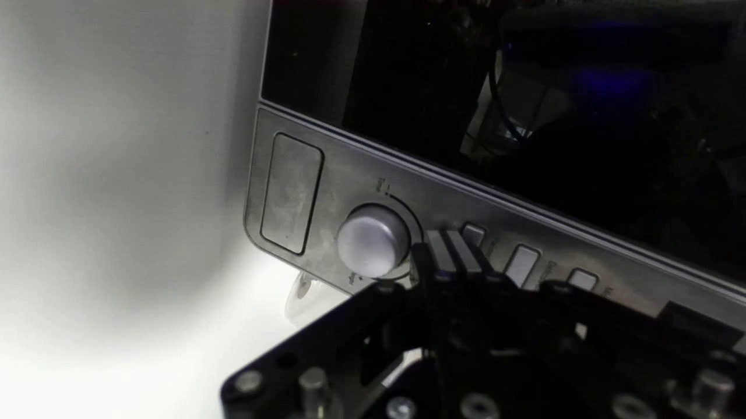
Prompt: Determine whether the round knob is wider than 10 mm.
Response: yes

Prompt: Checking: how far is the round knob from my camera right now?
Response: about 185 mm

